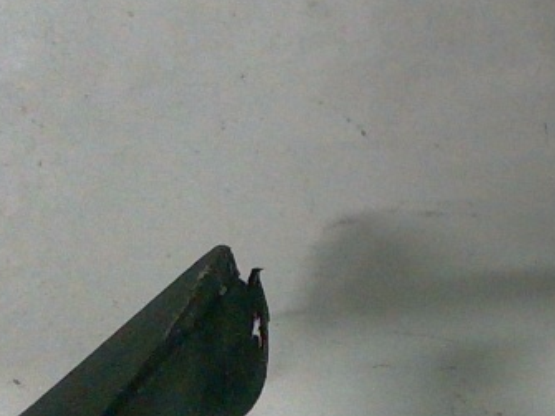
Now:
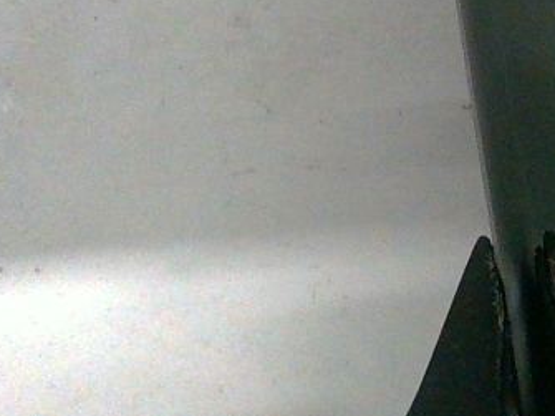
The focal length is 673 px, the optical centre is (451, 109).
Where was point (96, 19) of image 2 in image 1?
[132, 14]
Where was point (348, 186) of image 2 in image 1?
[485, 240]
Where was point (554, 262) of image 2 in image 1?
on the gripper
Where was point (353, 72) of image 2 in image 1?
[473, 70]
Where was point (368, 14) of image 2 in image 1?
out of view
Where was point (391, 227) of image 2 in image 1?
[553, 303]
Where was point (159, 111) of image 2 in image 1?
[219, 140]
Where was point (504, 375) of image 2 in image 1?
on the gripper
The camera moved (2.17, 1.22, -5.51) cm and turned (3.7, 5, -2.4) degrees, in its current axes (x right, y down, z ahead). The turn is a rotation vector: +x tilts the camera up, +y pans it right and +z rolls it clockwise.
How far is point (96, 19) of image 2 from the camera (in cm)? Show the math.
Match in image 1: (132, 14)
Lens distortion: small
Corrected for the turn = (132, 14) rotated by (-3.7, -5, 2.4) degrees = (63, 40)
Disparity in x = 63 - 96 = -33 px
Pixels from centre = 63 - 451 = -388 px
Depth = (focal length * move right - pixels from centre * move ahead) / disparity = (673 * 2.17 - (-388) * (-5.51)) / (-33) = (1460.41 - 2137.88) / (-33) = -677.47 / (-33) = 20.5 cm
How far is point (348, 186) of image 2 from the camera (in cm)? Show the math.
Match in image 1: (485, 240)
Lens distortion: small
Corrected for the turn = (485, 240) rotated by (-3.7, -5, 2.4) degrees = (420, 286)
Disparity in y = 286 - 186 = 100 px
Pixels from centre = 286 - 109 = 177 px
Depth = (focal length * move down - pixels from centre * move ahead) / disparity = (673 * 1.22 - 177 * (-5.51)) / 100 = (821.06 - (-975.27)) / 100 = 1796.33 / 100 = 18.0 cm
